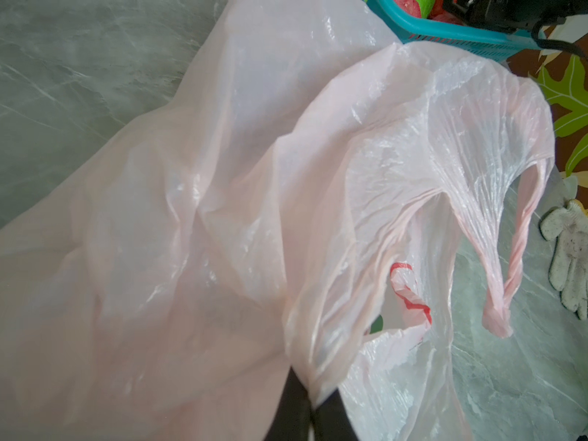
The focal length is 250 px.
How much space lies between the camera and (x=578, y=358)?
326 millimetres

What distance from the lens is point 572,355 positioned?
323 mm

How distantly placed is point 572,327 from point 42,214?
61.2cm

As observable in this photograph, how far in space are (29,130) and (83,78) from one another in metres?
0.052

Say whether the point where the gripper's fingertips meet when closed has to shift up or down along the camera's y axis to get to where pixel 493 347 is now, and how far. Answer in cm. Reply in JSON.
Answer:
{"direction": "down", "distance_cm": 8.7}

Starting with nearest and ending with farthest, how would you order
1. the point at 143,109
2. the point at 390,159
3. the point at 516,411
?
1. the point at 390,159
2. the point at 143,109
3. the point at 516,411

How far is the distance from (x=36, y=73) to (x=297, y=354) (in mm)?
250

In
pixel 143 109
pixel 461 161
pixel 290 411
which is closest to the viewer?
pixel 290 411

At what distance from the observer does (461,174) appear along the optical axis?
13.4 centimetres

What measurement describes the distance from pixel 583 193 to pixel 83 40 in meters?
0.837

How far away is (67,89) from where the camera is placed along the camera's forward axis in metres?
0.188

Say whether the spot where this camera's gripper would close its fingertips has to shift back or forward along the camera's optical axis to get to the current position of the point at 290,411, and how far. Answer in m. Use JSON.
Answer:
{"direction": "back", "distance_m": 0.032}

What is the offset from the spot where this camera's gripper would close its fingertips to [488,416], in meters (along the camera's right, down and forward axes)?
(0.194, 0.139, 0.148)

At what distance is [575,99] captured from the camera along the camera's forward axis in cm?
48.4

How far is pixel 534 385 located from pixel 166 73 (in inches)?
19.84

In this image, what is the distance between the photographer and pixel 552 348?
0.311 m

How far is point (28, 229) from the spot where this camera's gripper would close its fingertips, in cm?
17.8

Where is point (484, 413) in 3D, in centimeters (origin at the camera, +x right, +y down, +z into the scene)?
(19.5, 18.5, 24.2)

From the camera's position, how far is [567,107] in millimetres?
497

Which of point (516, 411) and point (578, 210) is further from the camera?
point (578, 210)

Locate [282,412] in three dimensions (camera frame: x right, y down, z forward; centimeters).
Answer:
(-0.3, 4.6, 6.4)

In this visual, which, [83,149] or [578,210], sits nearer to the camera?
[83,149]

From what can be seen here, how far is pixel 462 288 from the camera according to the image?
11.01 inches

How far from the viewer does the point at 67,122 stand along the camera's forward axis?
18.2cm

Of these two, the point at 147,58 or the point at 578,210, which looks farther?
the point at 578,210

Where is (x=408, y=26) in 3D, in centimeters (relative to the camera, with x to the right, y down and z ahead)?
(8.2, -12.9, 17.0)
